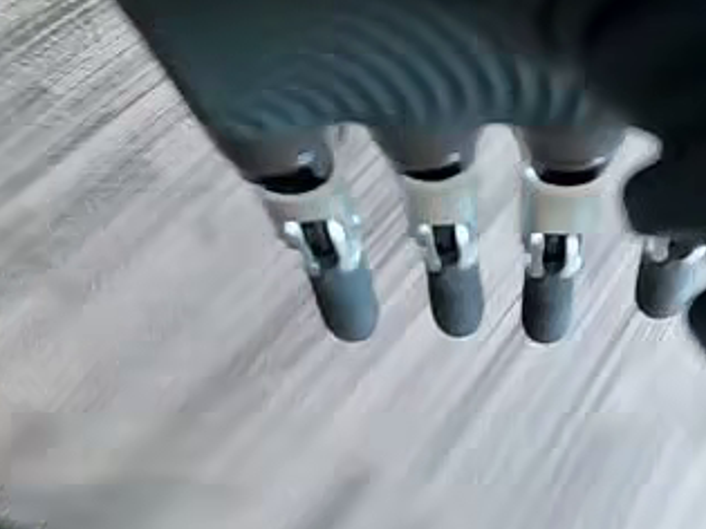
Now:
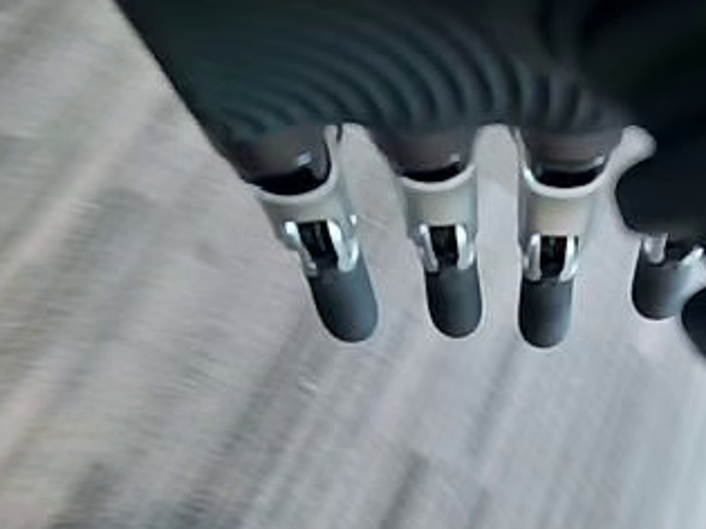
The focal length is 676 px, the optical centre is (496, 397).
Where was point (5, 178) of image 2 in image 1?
[21, 124]
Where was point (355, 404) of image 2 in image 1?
[315, 406]
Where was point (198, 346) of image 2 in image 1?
[172, 320]
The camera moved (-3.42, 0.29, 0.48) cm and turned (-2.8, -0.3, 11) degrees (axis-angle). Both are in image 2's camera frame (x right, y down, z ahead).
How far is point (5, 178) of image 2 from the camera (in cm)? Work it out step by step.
In image 1: (21, 124)
Lens distortion: small
Corrected for the turn = (21, 124) rotated by (2.8, 0.3, -11) degrees = (-29, 184)
Shift in x = -29 - 5 = -34 px
Pixels from centre = -29 - 496 = -525 px
Depth = (focal length * move right - pixels from centre * move ahead) / shift = (676 * (-3.42) - (-525) * 0.48) / (-34) = (-2311.92 - (-252)) / (-34) = -2059.92 / (-34) = 60.6 cm
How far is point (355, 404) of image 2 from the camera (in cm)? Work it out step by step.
In image 1: (315, 406)
Lens distortion: small
Corrected for the turn = (315, 406) rotated by (2.8, 0.3, -11) degrees = (321, 407)
Shift in x = 321 - 355 = -34 px
Pixels from centre = 321 - 496 = -175 px
Depth = (focal length * move right - pixels from centre * move ahead) / shift = (676 * (-3.42) - (-175) * 0.48) / (-34) = (-2311.92 - (-84)) / (-34) = -2227.92 / (-34) = 65.5 cm
